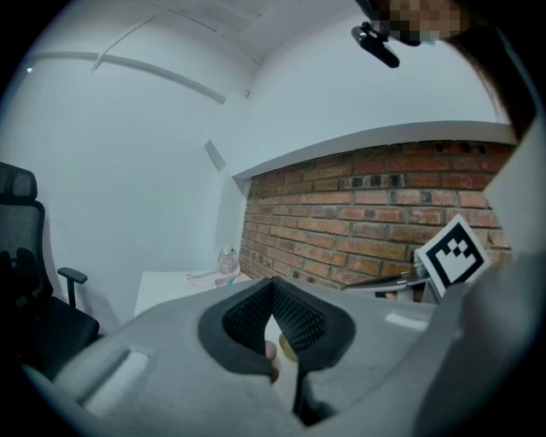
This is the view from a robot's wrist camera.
Is the spot at pixel (251,247) nearer to the point the photo was taken from than the spot at pixel (370,159)? Answer yes or no.
no

Is the spot at pixel (215,127) nearer to the point the photo was taken from than the spot at pixel (225,291)? Answer yes or no.
no

How far would I have to move to get from the spot at pixel (215,127) to the spot at pixel (170,119) in a straight line? Use mm. Leave out the unit.
351

What's the range from the camera to the spot at pixel (224,195)? Use mm. Leave out the unit.
856

How much distance separates the camera from the spot at pixel (170,119)? Use mm. Leave out the unit.
638

